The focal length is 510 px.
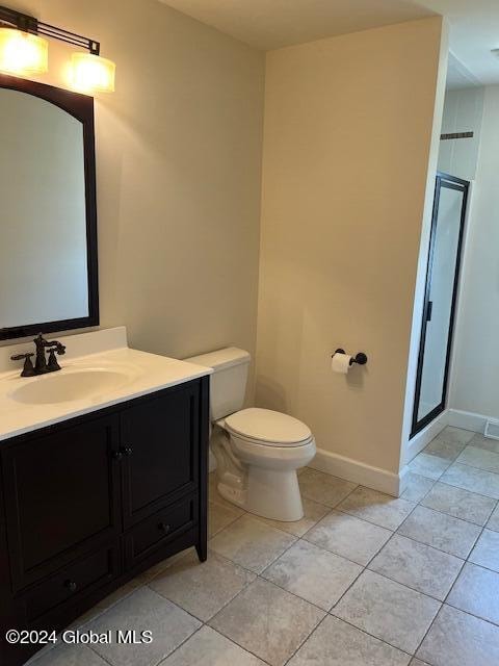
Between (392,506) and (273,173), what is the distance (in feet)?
6.40

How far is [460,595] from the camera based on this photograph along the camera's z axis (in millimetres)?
2004

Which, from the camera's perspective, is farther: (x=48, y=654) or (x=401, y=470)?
(x=401, y=470)

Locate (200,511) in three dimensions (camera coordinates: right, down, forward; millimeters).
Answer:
(-207, 747, 2117)

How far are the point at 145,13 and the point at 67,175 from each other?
32.0 inches

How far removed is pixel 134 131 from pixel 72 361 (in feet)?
3.39

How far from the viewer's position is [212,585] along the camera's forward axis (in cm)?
202

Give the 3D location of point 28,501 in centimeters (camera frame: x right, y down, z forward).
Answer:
(-65, 49, 149)

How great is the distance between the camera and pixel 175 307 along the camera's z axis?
2.55m

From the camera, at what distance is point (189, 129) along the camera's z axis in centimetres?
247

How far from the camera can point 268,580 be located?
2.06 metres

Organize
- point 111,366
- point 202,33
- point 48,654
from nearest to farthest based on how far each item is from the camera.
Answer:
point 48,654 → point 111,366 → point 202,33

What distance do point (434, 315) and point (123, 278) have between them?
2.08 metres

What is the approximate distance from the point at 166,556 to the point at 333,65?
2464 mm

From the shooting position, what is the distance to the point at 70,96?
1.93 m

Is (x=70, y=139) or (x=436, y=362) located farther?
(x=436, y=362)

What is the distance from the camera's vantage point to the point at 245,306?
3.04 m

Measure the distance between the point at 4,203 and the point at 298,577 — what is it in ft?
6.07

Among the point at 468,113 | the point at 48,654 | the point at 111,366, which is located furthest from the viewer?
the point at 468,113

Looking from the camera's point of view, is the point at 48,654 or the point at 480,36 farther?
the point at 480,36

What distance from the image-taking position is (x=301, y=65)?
2.71 metres

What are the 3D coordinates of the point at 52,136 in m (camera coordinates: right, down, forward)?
(-0.75, -0.74, 1.92)

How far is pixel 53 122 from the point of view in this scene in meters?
1.91
